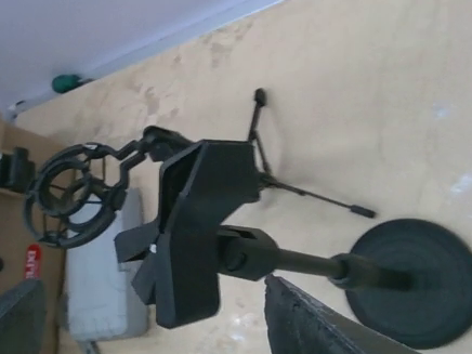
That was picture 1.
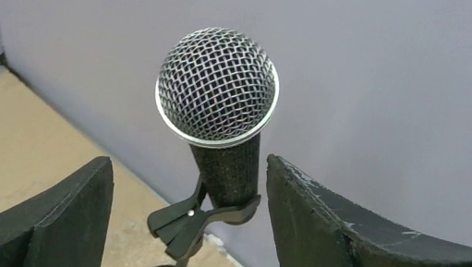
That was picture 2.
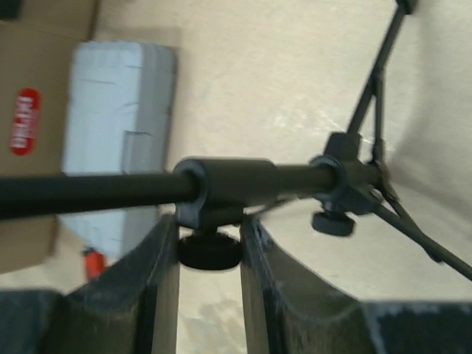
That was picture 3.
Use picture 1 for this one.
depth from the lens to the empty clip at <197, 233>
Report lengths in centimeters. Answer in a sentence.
From the look of it, the empty clip at <197, 233> is 20.4 cm from the camera.

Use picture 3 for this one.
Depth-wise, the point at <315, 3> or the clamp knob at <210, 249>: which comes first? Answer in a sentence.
The nearer to the camera, of the point at <315, 3> and the clamp knob at <210, 249>, is the clamp knob at <210, 249>.

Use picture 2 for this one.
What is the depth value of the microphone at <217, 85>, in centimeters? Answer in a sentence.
Measured from the camera, the microphone at <217, 85> is 15.7 cm away.

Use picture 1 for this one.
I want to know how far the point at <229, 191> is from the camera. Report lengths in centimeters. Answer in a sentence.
The point at <229, 191> lies at roughly 20.5 cm from the camera.

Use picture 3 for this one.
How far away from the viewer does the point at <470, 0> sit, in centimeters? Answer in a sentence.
Seen from the camera, the point at <470, 0> lies at a depth of 21.2 cm.

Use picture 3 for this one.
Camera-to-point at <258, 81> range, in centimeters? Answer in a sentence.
From the lens, the point at <258, 81> is about 30.5 cm away.

